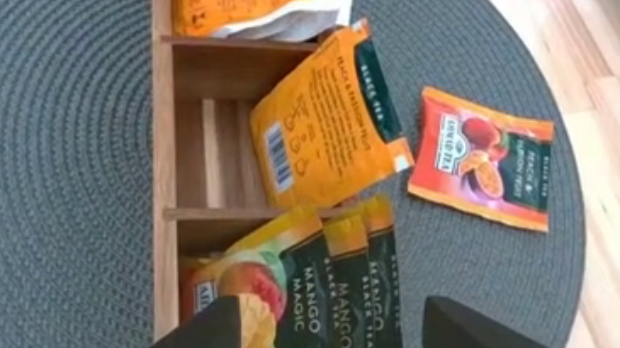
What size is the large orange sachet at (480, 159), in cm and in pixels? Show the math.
Actual size ≈ 7.3 cm
Endpoints: (422, 142), (550, 179)
Size in the image = √((550 - 422)² + (179 - 142)²) = 133 px
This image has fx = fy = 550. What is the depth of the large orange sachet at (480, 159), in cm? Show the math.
Distance = focal length × actual size / size in the image = 550 × 7.3 / 133 = 30.2 cm
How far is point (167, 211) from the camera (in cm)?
19.7
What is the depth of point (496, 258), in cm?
27.1
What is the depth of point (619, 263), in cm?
28.7
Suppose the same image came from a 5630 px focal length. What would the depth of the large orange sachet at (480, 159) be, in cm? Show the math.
Distance = focal length × actual size / size in the image = 5630 × 7.3 / 133 = 309.0 cm
